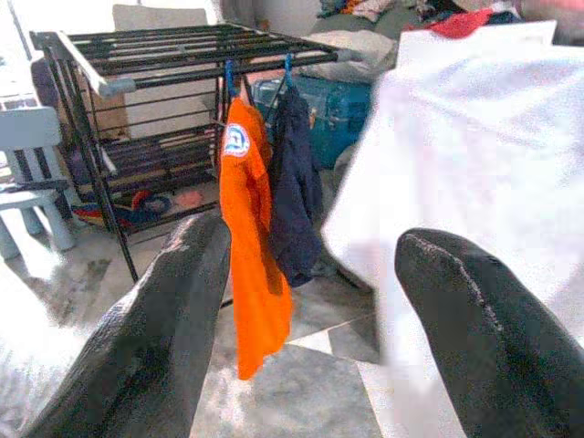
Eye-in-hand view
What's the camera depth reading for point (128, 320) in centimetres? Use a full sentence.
The image puts point (128, 320) at a depth of 6.2 cm.
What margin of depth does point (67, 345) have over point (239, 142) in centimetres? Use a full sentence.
Along the optical axis, point (67, 345) is offset behind point (239, 142) by 47.3 cm.
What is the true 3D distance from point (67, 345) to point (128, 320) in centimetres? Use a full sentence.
A string stretched from point (67, 345) to point (128, 320) would measure 133.4 cm.
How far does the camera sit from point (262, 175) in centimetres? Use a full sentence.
The z-distance from the camera to point (262, 175) is 71.4 cm.
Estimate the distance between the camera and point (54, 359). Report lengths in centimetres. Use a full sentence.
Along the camera's viewing axis, point (54, 359) is 110.1 cm out.
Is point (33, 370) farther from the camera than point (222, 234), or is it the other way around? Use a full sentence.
Of the pair point (33, 370) and point (222, 234), the one farther out is point (33, 370).
